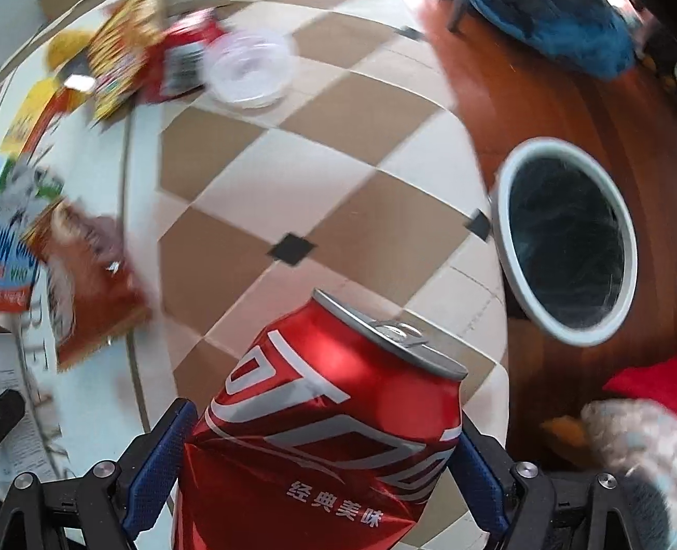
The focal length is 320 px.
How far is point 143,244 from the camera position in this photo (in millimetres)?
117

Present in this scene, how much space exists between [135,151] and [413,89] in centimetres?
13.1

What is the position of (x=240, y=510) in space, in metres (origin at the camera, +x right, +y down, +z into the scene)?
(-0.026, 0.064, 0.067)

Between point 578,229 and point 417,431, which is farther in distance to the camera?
point 578,229

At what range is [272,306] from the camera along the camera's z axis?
0.114 m

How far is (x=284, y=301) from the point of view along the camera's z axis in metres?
0.114

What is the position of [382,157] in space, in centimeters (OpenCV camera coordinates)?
(1.8, -4.6, 12.1)

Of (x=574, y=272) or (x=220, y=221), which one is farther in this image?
(x=574, y=272)

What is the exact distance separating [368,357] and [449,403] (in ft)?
0.088

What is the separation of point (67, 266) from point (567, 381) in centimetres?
76.3

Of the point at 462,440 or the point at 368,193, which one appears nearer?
the point at 462,440

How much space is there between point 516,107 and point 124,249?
2.639 ft

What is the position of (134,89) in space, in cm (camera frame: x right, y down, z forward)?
(-10.4, -10.3, 12.4)

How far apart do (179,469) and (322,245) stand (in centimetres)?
9.0

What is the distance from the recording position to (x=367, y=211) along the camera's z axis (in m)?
0.118

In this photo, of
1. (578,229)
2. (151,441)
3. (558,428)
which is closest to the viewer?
(151,441)

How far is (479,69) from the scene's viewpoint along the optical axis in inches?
24.04

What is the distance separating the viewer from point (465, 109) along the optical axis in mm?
593

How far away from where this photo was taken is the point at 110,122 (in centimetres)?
12.7

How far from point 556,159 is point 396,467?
1.343ft

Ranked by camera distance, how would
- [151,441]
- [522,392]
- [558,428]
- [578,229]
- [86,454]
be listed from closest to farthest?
[151,441] < [86,454] < [578,229] < [558,428] < [522,392]

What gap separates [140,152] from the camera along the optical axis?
12.3 cm

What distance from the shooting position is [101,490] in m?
0.046
